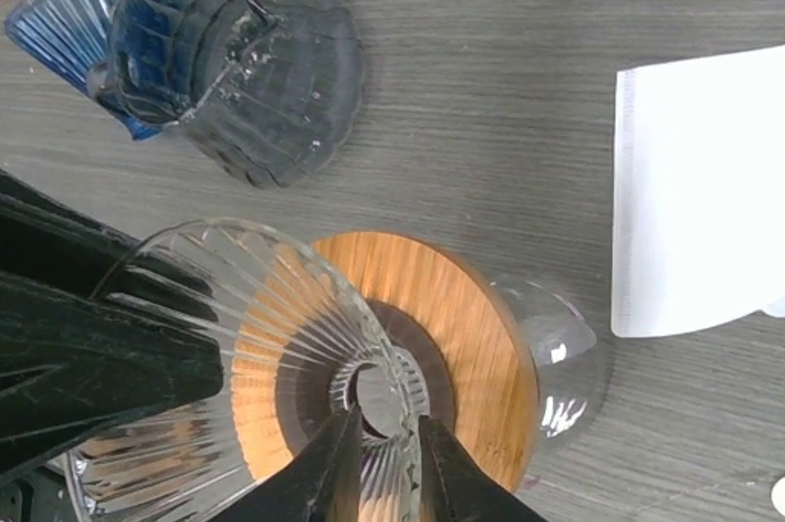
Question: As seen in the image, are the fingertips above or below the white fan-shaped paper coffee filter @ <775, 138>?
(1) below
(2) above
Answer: 1

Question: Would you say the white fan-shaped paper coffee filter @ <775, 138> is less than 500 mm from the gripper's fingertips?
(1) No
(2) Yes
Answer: 2

